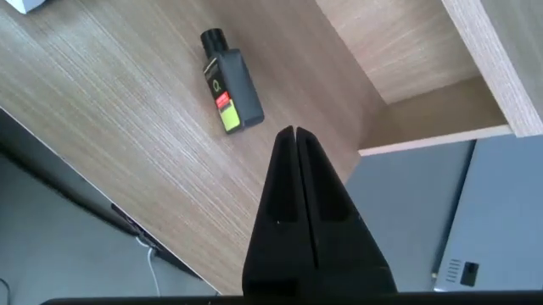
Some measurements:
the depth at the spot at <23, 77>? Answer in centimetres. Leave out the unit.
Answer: 28.6
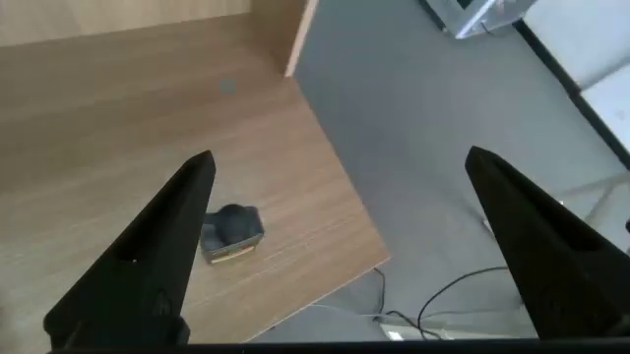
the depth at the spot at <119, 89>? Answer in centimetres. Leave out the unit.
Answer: 44.3
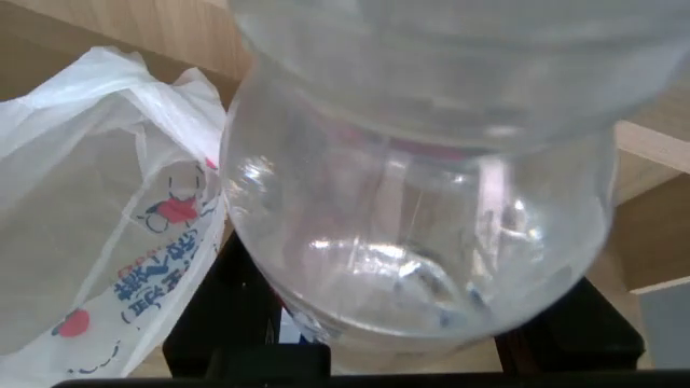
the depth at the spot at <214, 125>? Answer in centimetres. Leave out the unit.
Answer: 37.1
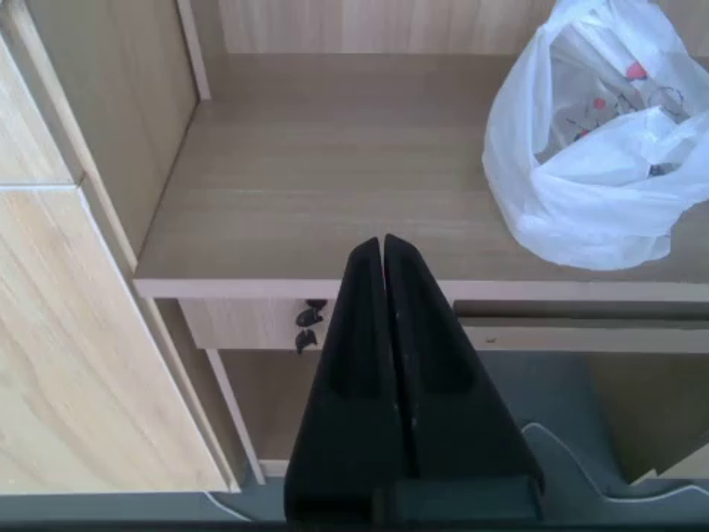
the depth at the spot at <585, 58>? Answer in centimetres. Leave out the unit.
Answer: 60.1
